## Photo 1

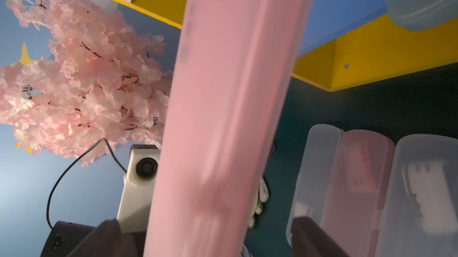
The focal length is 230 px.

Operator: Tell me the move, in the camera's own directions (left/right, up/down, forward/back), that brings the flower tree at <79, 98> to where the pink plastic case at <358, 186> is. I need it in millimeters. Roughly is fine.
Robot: right by 448 millimeters, down by 124 millimeters, back by 70 millimeters
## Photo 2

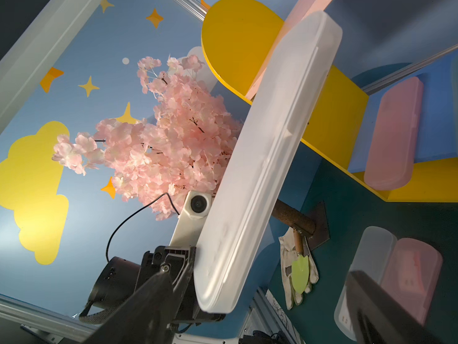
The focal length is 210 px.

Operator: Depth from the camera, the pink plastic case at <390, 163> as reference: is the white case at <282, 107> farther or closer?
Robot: closer
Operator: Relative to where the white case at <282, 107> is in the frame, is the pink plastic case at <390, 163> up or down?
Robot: down
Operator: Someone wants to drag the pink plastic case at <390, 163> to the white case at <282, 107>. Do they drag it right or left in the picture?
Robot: left
